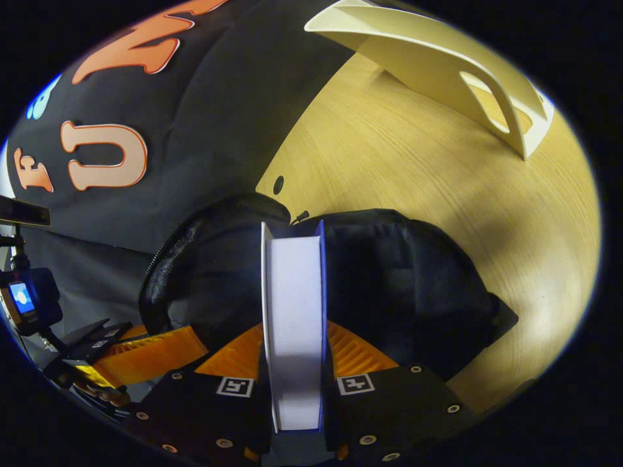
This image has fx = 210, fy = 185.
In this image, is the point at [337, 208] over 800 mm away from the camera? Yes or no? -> No.
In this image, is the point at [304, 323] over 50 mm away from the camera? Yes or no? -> Yes.
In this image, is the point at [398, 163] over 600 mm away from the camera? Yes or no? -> No.
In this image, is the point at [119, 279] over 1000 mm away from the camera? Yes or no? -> No.
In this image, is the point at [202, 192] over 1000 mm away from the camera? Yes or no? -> No.
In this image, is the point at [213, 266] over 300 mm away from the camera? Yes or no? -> No.
